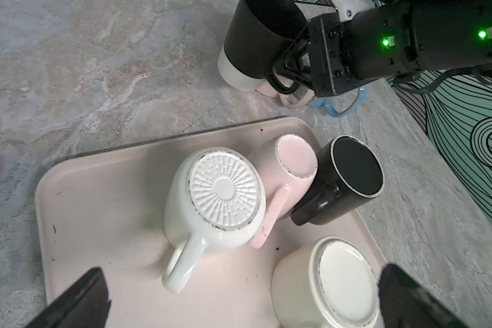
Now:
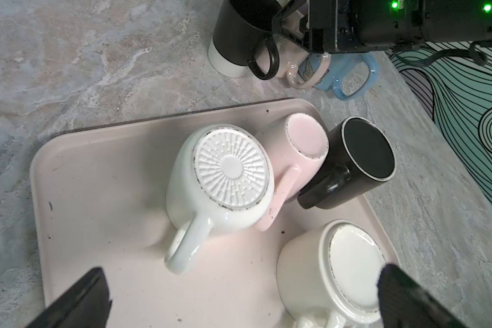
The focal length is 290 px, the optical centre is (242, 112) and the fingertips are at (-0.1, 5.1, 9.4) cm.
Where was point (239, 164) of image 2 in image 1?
[231, 186]
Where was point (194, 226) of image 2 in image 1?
[190, 246]
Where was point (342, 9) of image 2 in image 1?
[333, 52]
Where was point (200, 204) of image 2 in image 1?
[195, 225]
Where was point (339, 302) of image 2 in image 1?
[329, 317]
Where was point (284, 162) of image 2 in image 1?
[275, 182]
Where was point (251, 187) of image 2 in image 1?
[243, 207]
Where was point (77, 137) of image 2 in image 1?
[79, 162]
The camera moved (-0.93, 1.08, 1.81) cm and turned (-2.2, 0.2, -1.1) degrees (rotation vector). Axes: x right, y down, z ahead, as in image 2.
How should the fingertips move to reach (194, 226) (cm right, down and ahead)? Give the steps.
Same point in image 1: (190, 246)
Lens distortion: small
Corrected for the turn = (190, 246) rotated by (2.2, -0.2, 1.1) degrees = (187, 232)
Shift in x = 187 − 194 = -7 px, too small to triangulate
Depth by eye ≈ 22.4 cm
Right of the camera ≈ -3.7 cm
Down from the camera ≈ 8.2 cm
Offset = (right, down, depth) − fingertips = (-3.7, 8.2, 22.4) − (-0.1, 5.1, 9.4) = (-3.6, 3.1, 13.0) cm
Between the fingers? no
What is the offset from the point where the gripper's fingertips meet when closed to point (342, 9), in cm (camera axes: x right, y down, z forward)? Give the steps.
Same point in image 1: (333, 52)
Lens distortion: small, but non-square pixels can throw off triangulation
Depth by eye ≈ 25.2 cm
Right of the camera ≈ 8.7 cm
Down from the camera ≈ -8.4 cm
Offset = (right, down, depth) − fingertips = (8.7, -8.4, 25.2) − (-0.1, 5.1, 9.4) = (8.8, -13.5, 15.8) cm
Between the fingers? no
